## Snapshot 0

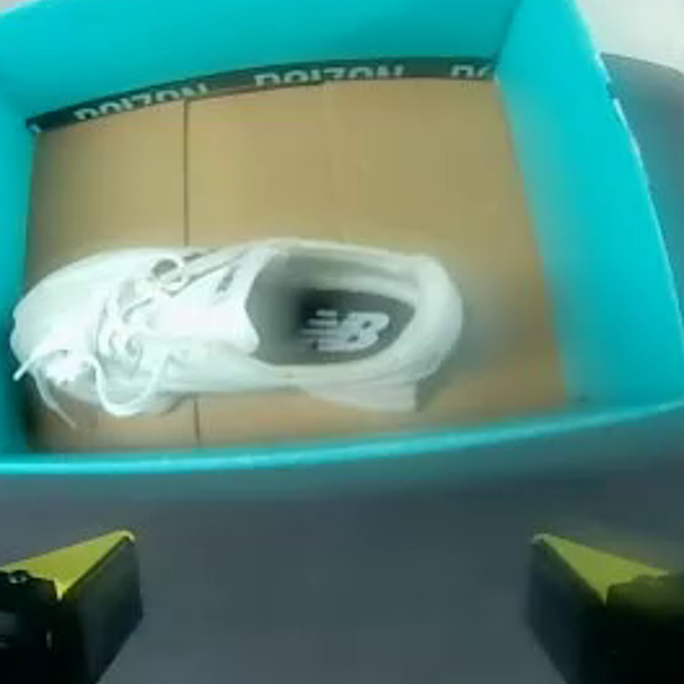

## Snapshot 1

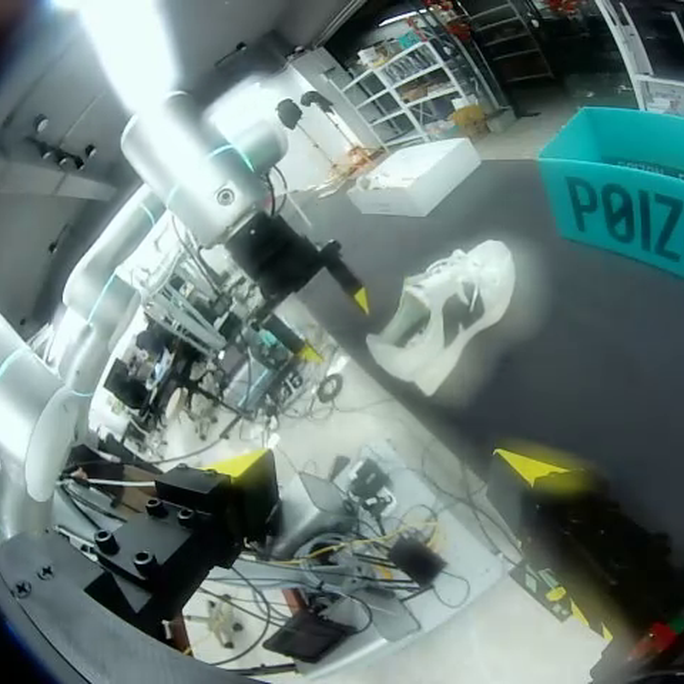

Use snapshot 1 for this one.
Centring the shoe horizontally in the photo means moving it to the left.
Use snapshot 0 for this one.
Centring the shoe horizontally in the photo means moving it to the right.
